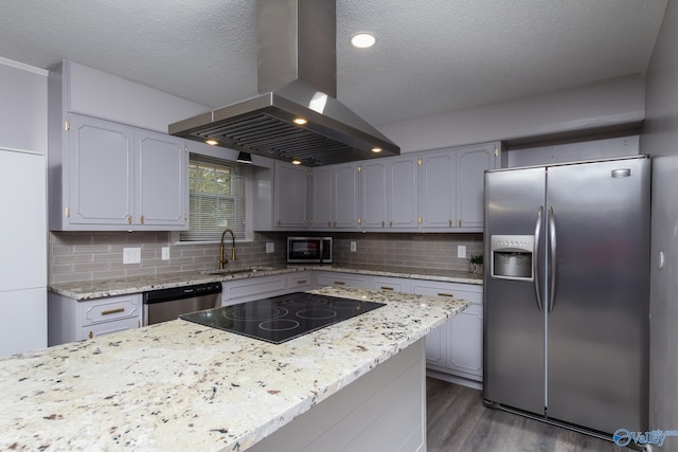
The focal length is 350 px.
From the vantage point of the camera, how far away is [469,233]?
11.6 ft

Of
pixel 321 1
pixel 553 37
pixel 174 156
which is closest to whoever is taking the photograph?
pixel 321 1

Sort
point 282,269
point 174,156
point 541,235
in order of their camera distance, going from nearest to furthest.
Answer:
point 541,235, point 174,156, point 282,269

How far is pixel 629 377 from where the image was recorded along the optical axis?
7.22 feet

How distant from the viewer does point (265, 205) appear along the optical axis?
4.07 metres

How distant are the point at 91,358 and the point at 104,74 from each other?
233cm

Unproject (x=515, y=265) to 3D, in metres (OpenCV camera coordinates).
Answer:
(1.32, 0.29, 2.63)

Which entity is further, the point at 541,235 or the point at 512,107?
the point at 512,107

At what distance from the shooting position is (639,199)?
217cm

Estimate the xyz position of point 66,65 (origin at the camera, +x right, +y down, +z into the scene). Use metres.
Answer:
(-1.88, -1.11, 2.42)

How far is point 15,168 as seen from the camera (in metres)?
2.10

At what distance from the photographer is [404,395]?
177 centimetres

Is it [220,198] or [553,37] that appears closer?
[553,37]

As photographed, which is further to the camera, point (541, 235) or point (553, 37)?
point (541, 235)

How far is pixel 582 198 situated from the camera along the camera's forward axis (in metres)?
2.35

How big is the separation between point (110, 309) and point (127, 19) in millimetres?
1790

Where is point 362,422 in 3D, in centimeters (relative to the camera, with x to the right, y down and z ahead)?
(10, 82, 146)

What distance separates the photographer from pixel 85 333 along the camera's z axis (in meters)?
2.25

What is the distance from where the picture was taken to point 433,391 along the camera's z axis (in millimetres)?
2982

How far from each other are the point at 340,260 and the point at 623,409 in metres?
2.99

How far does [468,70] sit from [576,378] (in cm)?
225

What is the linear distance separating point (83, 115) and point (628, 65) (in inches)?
151

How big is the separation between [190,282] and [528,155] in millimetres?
3247
